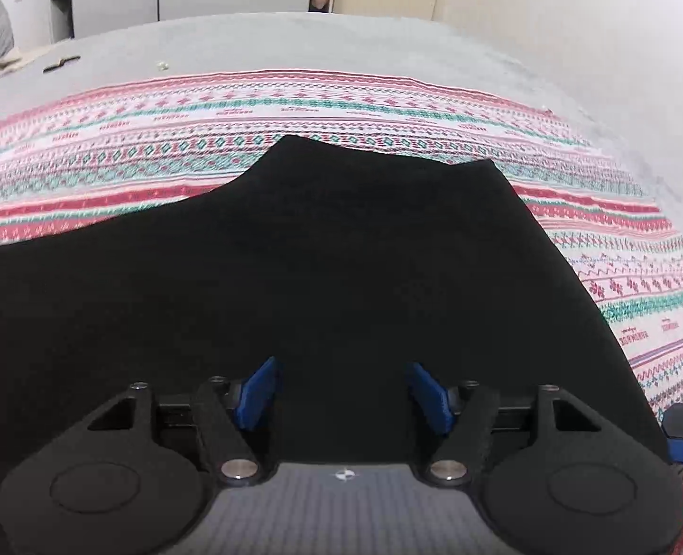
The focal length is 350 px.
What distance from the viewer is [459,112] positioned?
1.272 ft

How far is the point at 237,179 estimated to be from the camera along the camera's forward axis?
0.757 ft

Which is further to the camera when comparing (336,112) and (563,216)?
(336,112)

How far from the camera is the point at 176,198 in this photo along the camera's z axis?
0.735 feet

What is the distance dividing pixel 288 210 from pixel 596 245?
260mm

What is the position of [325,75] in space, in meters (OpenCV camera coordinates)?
(-0.023, -0.272, 0.419)

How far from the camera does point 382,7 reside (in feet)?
5.19

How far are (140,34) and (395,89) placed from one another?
0.79 m

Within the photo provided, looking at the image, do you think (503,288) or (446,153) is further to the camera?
(446,153)

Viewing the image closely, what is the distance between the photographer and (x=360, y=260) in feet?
0.64

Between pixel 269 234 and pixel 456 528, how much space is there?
17.9 centimetres

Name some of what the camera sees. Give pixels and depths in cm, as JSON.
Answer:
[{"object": "grey bed", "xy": [308, 41], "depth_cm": 57.2}, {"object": "striped blanket", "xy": [402, 103], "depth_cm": 37.7}]

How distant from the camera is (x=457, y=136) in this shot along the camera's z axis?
0.33 meters

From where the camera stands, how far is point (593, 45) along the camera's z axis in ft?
2.75

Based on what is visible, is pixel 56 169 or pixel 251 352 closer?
pixel 251 352

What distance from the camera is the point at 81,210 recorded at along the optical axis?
0.21 meters

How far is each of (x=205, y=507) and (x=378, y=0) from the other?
2.22 meters

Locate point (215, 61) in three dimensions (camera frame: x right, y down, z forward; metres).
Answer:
(-0.198, -0.335, 0.447)
